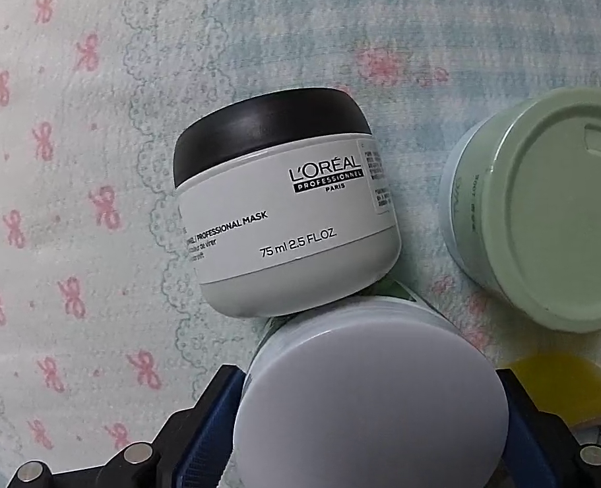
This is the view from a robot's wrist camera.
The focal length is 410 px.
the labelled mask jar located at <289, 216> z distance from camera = 8.3 cm
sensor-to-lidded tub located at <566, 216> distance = 8.7 cm
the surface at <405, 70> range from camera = 12.2 cm
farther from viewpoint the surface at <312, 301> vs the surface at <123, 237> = The surface at <123, 237>
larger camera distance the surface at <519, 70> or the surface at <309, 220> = The surface at <519, 70>
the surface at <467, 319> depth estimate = 12.9 cm
